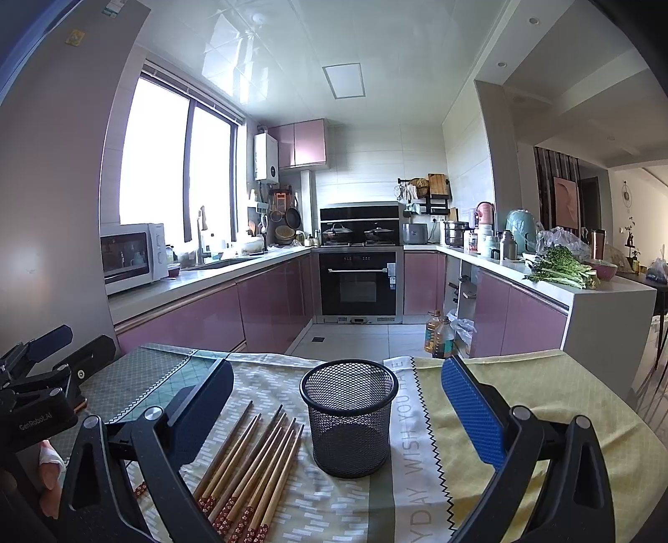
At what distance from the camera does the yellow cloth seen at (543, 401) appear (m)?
0.24
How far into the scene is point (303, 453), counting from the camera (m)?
0.23
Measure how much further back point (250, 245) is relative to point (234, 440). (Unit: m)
1.85
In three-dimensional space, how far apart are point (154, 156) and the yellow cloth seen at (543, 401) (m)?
2.02
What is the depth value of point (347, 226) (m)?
2.63
